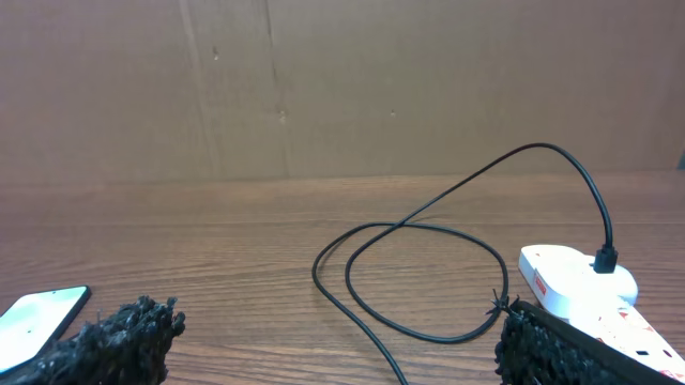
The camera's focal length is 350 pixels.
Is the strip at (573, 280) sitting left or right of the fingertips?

Right.

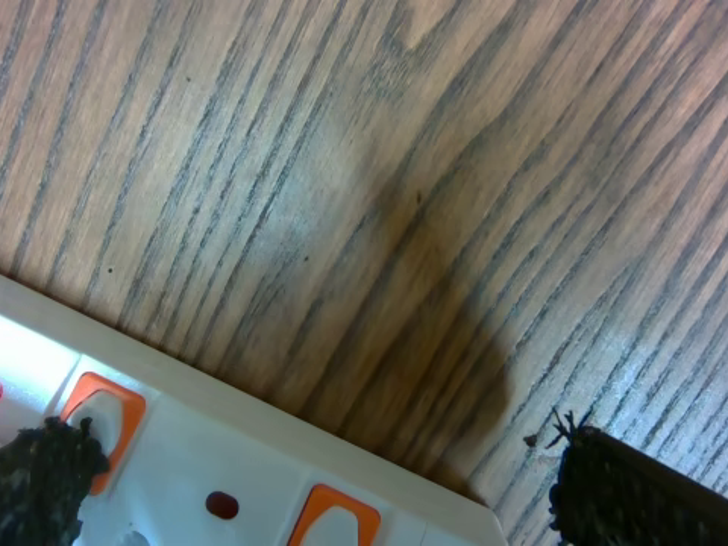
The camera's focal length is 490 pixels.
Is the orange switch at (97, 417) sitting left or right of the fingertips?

Left.

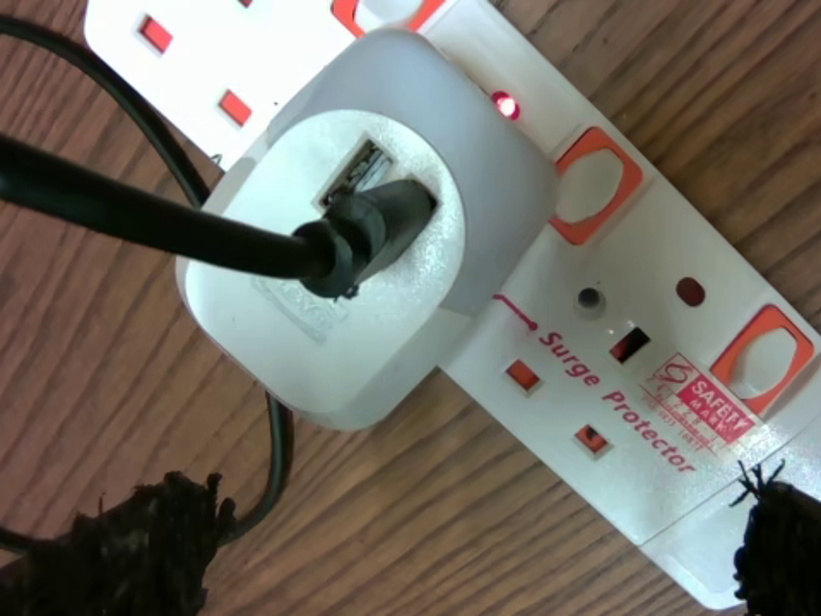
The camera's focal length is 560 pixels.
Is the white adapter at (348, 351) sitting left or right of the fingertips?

Left.

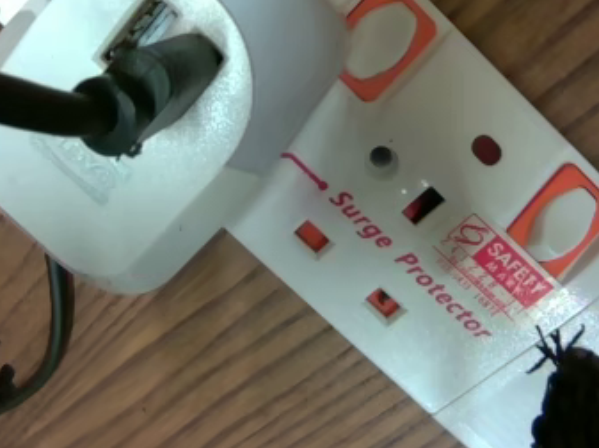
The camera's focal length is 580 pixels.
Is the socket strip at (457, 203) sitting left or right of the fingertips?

Right.

